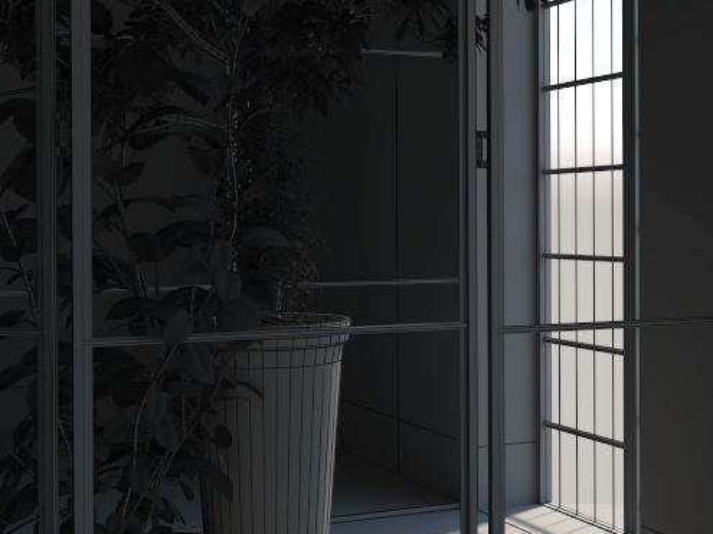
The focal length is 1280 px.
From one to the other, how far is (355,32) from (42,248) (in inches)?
45.5

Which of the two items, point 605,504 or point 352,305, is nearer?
point 605,504

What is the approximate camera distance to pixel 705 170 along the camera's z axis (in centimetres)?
423

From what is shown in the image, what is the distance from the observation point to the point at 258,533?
14.0ft

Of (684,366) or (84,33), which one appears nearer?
(84,33)

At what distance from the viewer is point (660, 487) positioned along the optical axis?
14.8 feet

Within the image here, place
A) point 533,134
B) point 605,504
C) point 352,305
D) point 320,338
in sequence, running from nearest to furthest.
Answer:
point 320,338 < point 605,504 < point 533,134 < point 352,305

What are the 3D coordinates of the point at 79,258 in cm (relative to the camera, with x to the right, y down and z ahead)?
(-69, -2, 327)

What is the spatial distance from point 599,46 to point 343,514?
8.44 feet

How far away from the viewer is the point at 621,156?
225 inches

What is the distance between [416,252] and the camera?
22.8 ft

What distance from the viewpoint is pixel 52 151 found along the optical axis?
3.26 meters

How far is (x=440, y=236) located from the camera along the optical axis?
6679 millimetres

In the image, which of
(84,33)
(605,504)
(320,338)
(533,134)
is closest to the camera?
(84,33)

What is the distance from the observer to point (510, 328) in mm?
3728

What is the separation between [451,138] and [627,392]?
166 centimetres

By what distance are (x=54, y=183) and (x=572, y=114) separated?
11.2 ft

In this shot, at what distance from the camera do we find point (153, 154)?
925cm

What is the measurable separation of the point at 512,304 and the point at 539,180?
64cm

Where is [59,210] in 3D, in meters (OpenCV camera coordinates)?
(-0.84, -0.16, 3.73)

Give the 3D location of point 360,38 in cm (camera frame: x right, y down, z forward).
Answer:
(1, -69, 383)

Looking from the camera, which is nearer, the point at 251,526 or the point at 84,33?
the point at 84,33

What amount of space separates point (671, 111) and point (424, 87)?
2.57 m
